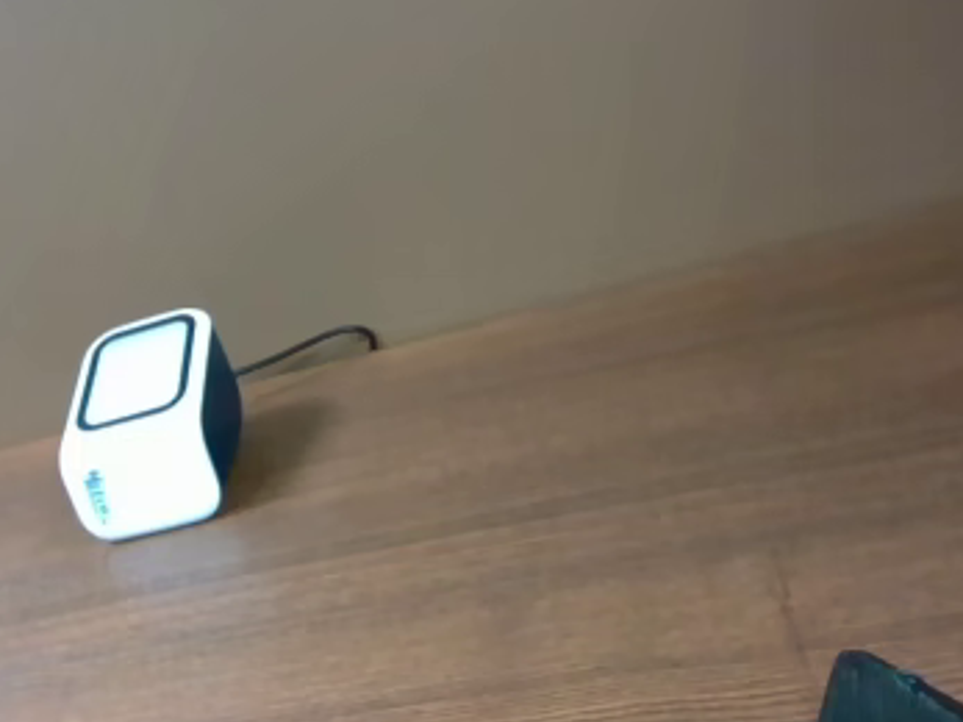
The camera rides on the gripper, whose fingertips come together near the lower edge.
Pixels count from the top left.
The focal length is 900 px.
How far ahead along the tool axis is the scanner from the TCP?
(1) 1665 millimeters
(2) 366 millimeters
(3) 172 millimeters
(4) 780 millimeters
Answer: 2
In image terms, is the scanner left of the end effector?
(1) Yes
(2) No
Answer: 1
